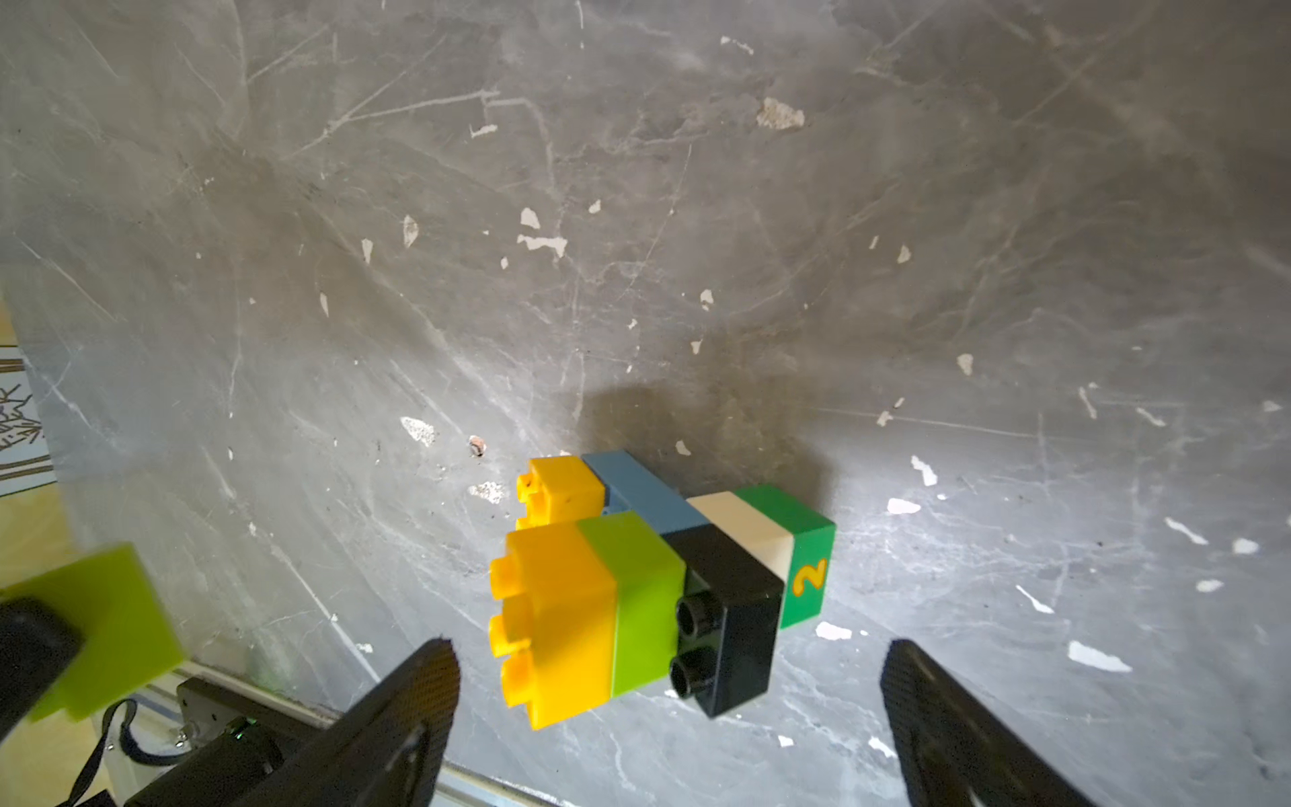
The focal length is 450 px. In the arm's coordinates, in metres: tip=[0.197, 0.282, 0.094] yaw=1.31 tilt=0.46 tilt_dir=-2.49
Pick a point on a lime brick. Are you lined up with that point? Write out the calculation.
Lime brick: at (647, 569)
Where the gripper would land: (687, 618)
Offset right in the image: about -0.011 m
Offset up in the image: about 0.010 m
Image right, in the arm's axes = (cos(yaw), sin(yaw)) = (cos(1.31), sin(1.31)) = (0.258, 0.966)
Image up, in the arm's axes = (-sin(yaw), cos(yaw)) = (-0.966, 0.258)
Move = offset right * image right + offset up * image up = -0.011 * (0.258, 0.966) + 0.010 * (-0.966, 0.258) = (-0.012, -0.008) m
Goal = tip + move = (0.197, 0.282) + (-0.012, -0.008) = (0.185, 0.274) m
Distance to move = sqrt((-0.012)^2 + (-0.008)^2) = 0.014 m
Lined up (within 0.02 m)? 0.014 < 0.02, so yes
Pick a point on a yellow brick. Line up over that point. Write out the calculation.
Yellow brick: at (553, 584)
Where the gripper would land: (687, 618)
Offset right in the image: about -0.028 m
Offset up in the image: about 0.010 m
Image right, in the arm's axes = (cos(yaw), sin(yaw)) = (cos(1.31), sin(1.31)) = (0.258, 0.966)
Image up, in the arm's axes = (-sin(yaw), cos(yaw)) = (-0.966, 0.258)
Move = offset right * image right + offset up * image up = -0.028 * (0.258, 0.966) + 0.010 * (-0.966, 0.258) = (-0.017, -0.024) m
Goal = tip + move = (0.197, 0.282) + (-0.017, -0.024) = (0.180, 0.258) m
Distance to move = sqrt((-0.017)^2 + (-0.024)^2) = 0.029 m
Already lined up (within 0.02 m)? 0.029 >= 0.02, so no
